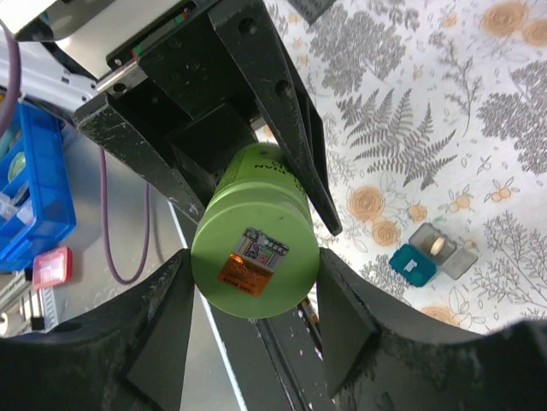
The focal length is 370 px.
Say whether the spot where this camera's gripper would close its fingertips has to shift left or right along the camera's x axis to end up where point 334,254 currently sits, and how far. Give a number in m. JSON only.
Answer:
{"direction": "right", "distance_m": 0.029}

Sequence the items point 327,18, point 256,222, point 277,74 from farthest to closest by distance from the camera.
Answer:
point 327,18
point 277,74
point 256,222

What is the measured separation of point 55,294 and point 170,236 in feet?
1.048

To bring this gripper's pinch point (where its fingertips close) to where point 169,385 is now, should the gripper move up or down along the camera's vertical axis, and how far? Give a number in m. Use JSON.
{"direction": "down", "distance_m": 0.028}

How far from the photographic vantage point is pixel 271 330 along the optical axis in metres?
0.452

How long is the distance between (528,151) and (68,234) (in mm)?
742

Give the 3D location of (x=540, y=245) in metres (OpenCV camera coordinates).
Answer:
(0.240, 0.036, 0.340)

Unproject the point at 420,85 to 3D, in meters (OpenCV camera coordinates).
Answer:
(0.166, -0.136, 0.425)

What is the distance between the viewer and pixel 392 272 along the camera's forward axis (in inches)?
15.68

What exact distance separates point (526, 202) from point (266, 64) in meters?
0.310

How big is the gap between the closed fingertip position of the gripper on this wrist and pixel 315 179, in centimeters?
5.8

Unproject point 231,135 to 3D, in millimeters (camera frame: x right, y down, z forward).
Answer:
(-26, -42, 221)

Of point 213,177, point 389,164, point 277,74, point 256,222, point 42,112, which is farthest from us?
point 42,112

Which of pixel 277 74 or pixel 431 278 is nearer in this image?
pixel 277 74

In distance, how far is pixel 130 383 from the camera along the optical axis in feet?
0.217

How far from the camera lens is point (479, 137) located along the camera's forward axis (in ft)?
1.258

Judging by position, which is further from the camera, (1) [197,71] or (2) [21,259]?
(2) [21,259]

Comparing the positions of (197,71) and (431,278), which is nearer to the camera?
(197,71)

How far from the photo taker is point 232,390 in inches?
18.06

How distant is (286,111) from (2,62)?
0.359 meters

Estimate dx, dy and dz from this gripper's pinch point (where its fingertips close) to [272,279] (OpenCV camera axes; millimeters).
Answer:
(7, 8, -10)

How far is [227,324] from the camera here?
482 millimetres

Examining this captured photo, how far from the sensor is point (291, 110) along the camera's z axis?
6.91 inches

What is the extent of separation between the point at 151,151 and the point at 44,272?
26.07 inches

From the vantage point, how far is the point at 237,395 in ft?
1.493

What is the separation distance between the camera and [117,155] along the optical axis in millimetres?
178

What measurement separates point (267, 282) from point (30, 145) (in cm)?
76.1
